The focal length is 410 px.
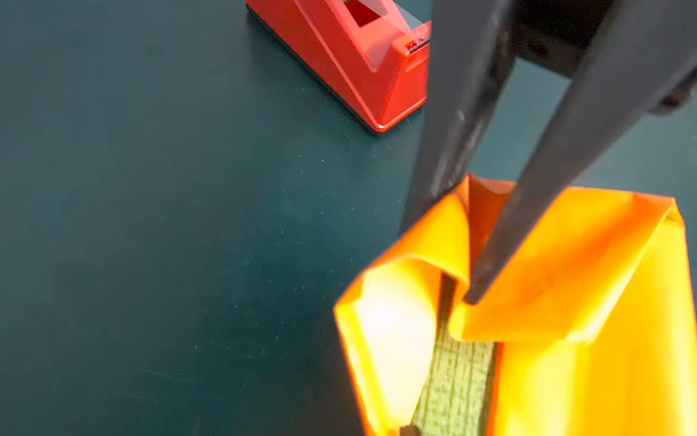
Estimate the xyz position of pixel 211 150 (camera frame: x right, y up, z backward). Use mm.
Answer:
(-84, 39, -272)

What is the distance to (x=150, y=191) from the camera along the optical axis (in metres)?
0.251

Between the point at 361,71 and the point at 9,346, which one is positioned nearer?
the point at 9,346

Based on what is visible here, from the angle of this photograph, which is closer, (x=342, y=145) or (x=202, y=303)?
(x=202, y=303)

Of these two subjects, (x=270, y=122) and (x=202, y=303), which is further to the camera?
(x=270, y=122)

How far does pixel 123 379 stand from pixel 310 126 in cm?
17.8

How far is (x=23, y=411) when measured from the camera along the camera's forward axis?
19.2cm

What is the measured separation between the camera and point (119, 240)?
23.4cm

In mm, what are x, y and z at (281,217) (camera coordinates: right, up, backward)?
(-39, 0, -259)

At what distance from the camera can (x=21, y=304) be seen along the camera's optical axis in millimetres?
212

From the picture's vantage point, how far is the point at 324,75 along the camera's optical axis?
0.305 m

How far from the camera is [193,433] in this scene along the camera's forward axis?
198 millimetres

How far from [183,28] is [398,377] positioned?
0.308m

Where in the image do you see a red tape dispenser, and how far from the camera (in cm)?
(335, 13), 27.1 cm

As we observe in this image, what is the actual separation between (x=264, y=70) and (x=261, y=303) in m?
0.166

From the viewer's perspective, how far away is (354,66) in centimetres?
28.0

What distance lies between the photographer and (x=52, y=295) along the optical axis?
216 millimetres

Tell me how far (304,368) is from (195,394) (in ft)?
0.171

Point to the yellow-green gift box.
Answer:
[457, 408]
